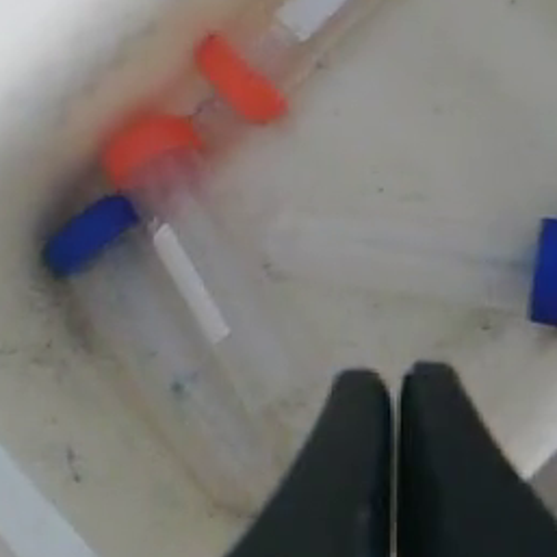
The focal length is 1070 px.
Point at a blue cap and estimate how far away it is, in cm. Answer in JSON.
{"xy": [109, 217], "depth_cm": 37.4}
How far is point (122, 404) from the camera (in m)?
0.376
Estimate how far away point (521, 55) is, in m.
0.382
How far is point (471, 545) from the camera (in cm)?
8.1
